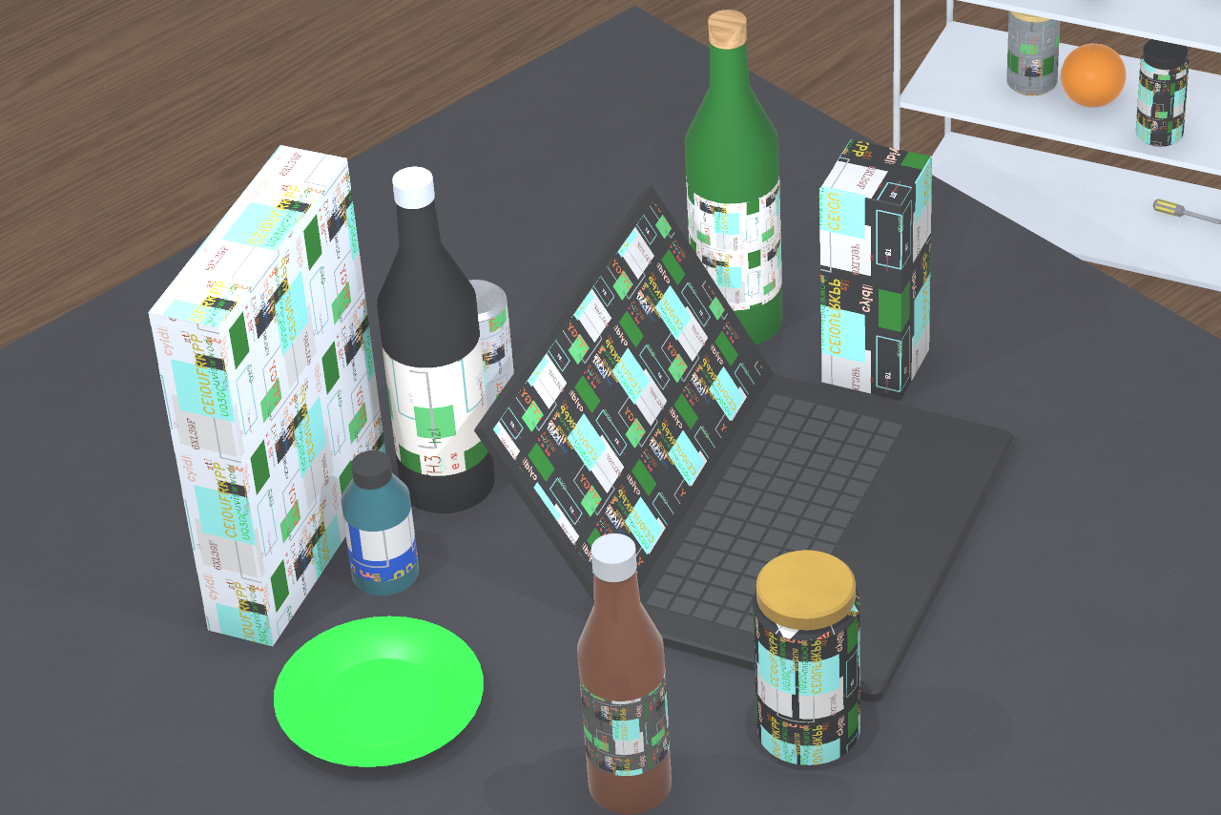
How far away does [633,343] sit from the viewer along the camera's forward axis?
2.498 meters

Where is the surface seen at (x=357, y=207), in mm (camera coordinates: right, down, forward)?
(-226, -178, 2854)

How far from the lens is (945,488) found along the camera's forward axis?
251.1cm

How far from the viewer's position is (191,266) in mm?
2283

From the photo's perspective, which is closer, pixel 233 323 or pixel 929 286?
pixel 233 323

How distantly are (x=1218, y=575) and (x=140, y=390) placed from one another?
2.951ft

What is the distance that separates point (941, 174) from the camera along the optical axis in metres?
4.372

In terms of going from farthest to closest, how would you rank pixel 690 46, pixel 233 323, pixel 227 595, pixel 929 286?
pixel 690 46 → pixel 929 286 → pixel 227 595 → pixel 233 323

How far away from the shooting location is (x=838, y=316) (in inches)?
101.66

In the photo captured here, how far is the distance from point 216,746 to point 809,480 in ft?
1.691

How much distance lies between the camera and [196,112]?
459.5cm

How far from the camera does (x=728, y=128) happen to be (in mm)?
2546

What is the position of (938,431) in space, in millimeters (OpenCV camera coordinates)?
(262, 19, 2562)

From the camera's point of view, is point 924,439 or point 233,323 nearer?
point 233,323

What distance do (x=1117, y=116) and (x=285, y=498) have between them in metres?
2.010

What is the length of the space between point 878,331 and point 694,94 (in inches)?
18.47

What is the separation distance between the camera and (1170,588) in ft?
7.969
